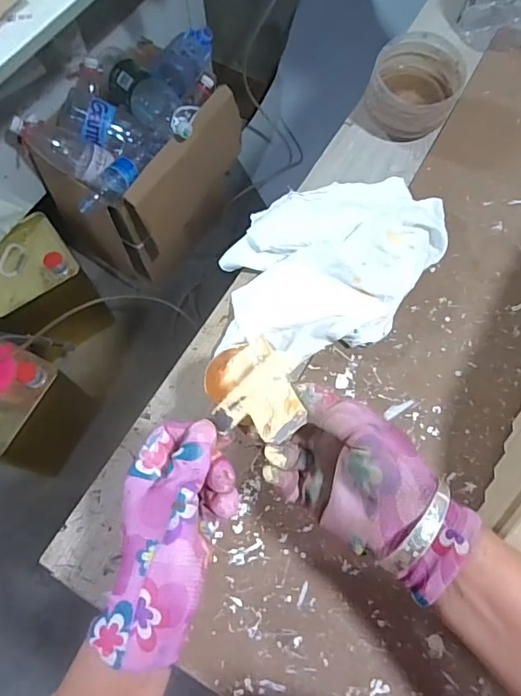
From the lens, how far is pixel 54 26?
760 millimetres

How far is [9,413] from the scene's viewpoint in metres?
1.096

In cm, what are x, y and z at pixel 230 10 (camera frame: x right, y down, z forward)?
(-9.6, -107.3, 155.3)

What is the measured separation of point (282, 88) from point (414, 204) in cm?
128.7

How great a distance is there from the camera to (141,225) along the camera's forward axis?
4.113 ft

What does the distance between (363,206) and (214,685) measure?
460 millimetres

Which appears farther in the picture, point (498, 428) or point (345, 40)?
point (345, 40)

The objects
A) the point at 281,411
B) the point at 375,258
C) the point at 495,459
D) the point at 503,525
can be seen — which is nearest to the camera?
the point at 281,411

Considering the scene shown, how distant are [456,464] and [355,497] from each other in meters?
0.179

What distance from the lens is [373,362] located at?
1.547ft

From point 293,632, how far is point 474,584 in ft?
0.580

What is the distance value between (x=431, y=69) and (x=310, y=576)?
22.62 inches

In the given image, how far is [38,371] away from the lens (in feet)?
3.670

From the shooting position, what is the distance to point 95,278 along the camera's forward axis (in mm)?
1622

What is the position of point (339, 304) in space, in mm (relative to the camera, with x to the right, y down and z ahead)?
(77, -42, 475)

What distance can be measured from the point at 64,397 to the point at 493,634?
3.543 feet

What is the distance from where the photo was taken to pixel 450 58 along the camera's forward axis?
0.561 metres

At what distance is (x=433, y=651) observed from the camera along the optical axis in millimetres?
377

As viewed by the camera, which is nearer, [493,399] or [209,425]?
[209,425]

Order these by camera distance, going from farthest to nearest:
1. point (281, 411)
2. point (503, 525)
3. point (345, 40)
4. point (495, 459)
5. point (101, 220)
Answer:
1. point (345, 40)
2. point (101, 220)
3. point (495, 459)
4. point (503, 525)
5. point (281, 411)

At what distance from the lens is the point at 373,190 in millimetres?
543

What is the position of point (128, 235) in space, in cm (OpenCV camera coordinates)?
(-33.5, -28.6, 124.1)

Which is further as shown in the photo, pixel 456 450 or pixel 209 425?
pixel 456 450
